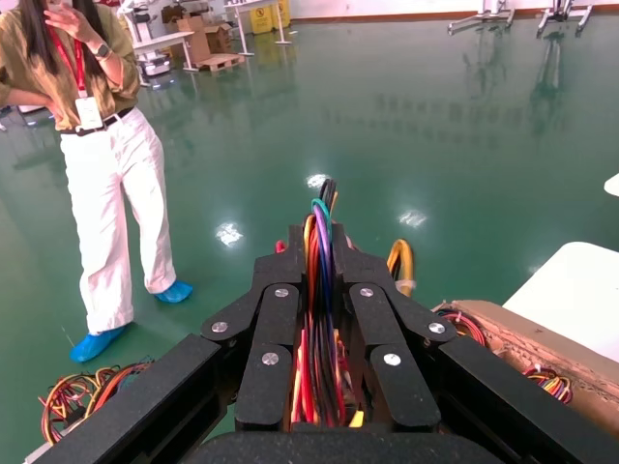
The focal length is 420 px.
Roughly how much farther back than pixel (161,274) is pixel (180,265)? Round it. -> around 0.3 metres
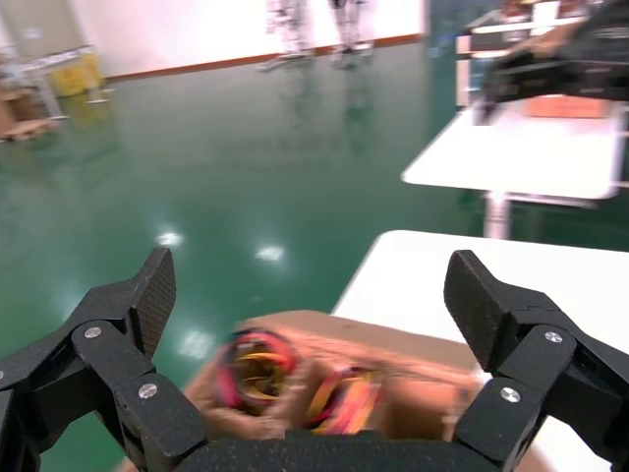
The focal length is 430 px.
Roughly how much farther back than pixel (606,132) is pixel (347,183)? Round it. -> around 1.5 metres
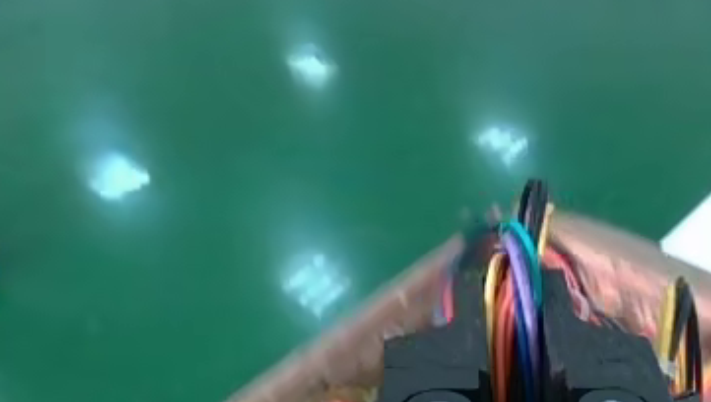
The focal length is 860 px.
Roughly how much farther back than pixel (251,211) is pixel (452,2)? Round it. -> around 0.9 metres
